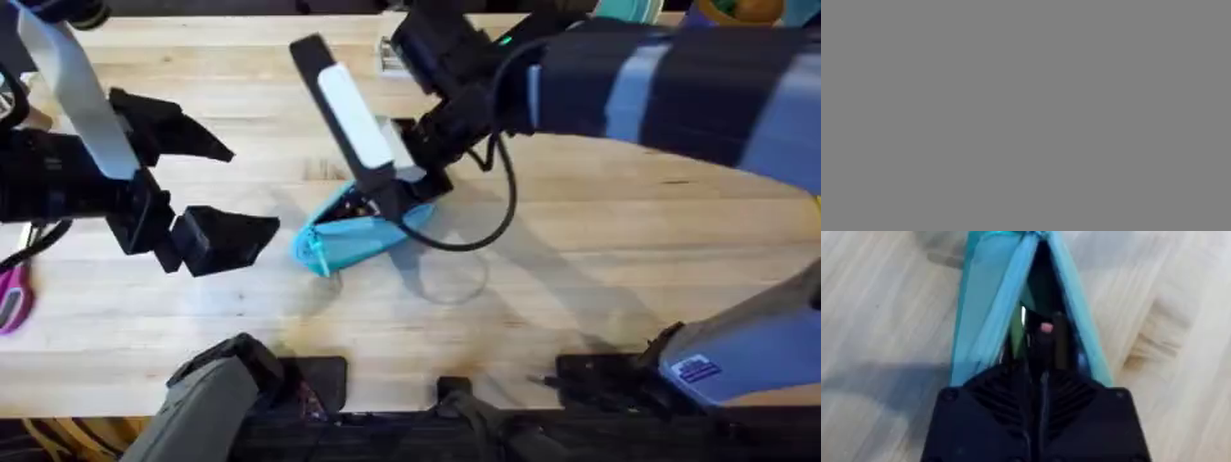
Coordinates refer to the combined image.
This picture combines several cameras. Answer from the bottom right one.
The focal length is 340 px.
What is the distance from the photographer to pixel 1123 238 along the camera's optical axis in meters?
0.311

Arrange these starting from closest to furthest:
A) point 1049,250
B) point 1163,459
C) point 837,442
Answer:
point 1049,250 < point 837,442 < point 1163,459

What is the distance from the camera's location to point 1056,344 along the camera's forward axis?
18.7 centimetres

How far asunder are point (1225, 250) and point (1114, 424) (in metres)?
0.285

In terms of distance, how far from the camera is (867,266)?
25.9 centimetres

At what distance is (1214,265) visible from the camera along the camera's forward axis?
0.334 metres

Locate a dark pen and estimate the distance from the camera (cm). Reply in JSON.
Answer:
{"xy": [1046, 340], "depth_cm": 18.4}

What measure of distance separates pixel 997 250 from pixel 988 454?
128 mm

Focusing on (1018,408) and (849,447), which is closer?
(1018,408)

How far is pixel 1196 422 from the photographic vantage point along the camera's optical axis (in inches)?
12.55

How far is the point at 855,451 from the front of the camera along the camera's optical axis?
0.819 feet

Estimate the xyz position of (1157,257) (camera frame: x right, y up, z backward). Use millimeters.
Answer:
(125, 84, -318)

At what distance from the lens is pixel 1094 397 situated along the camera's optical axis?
16.0 cm

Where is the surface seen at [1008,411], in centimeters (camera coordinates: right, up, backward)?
(-0.8, -3.1, -15.6)

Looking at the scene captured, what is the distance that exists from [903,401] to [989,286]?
0.118 metres

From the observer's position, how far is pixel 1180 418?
0.315 metres

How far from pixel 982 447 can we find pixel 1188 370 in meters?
0.254

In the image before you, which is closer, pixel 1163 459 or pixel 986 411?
pixel 986 411
